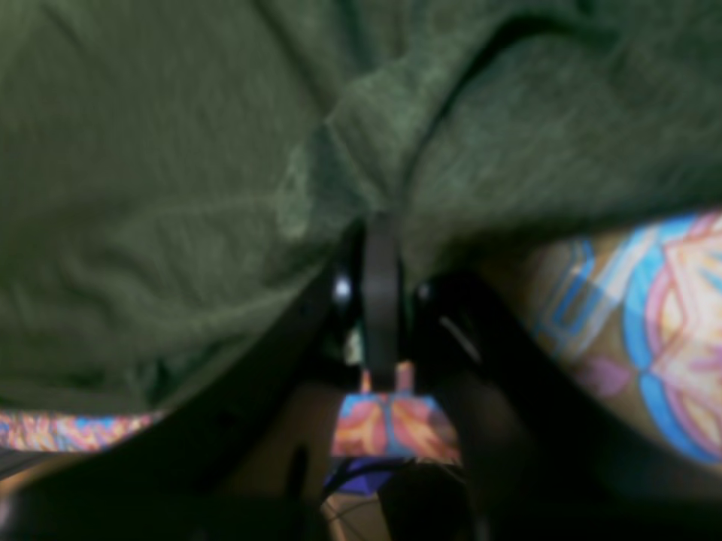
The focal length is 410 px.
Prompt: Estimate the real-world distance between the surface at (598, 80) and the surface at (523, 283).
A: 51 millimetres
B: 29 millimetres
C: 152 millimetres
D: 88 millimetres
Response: A

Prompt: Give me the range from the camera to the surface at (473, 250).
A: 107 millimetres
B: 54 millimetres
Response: A

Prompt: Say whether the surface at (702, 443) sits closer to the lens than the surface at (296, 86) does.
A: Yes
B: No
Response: A

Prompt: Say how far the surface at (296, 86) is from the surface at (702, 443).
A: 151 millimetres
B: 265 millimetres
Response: A

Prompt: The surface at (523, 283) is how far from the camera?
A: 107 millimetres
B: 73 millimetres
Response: A

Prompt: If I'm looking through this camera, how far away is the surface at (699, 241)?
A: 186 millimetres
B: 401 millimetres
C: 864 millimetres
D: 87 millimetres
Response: D

